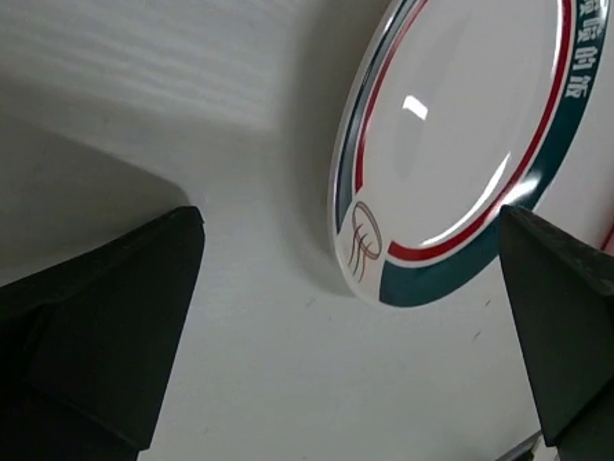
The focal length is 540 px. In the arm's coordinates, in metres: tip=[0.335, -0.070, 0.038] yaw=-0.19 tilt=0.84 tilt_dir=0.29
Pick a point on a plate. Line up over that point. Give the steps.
Plate: pixel (471, 91)
Where the gripper would land: (281, 176)
Gap right in the image ~ 0.092 m
Gap up in the image ~ 0.000 m
Image right, in the arm's axes = (cos(yaw), sin(yaw)) = (cos(-0.19), sin(-0.19)) = (0.982, -0.189)
Image up, in the arm's axes = (-sin(yaw), cos(yaw)) = (0.189, 0.982)
Move = gap right * image right + gap up * image up = 0.092 * (0.982, -0.189) + 0.000 * (0.189, 0.982) = (0.090, -0.017) m
Target = tip + move = (0.335, -0.070) + (0.090, -0.017) = (0.425, -0.087) m
Distance to move = sqrt(0.090**2 + (-0.017)**2) = 0.092 m
Already lined up (within 0.02 m)? 0.092 >= 0.02, so no
